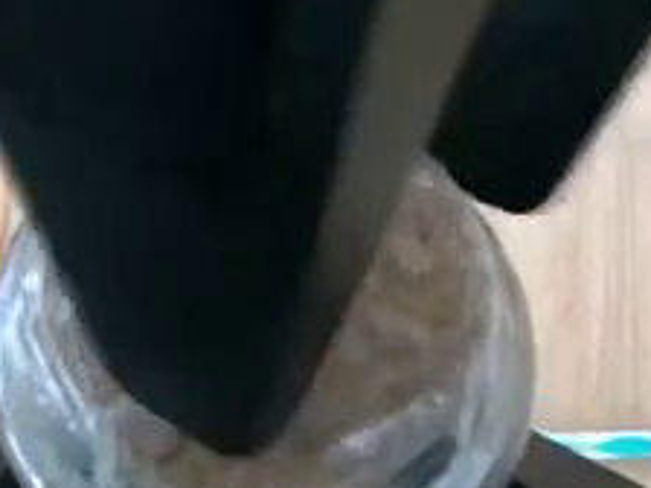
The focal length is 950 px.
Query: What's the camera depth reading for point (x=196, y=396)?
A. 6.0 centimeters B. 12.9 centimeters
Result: A
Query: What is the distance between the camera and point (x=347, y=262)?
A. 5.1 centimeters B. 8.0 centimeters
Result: A
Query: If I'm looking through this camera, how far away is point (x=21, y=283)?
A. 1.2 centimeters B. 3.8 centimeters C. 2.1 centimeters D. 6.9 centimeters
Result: D
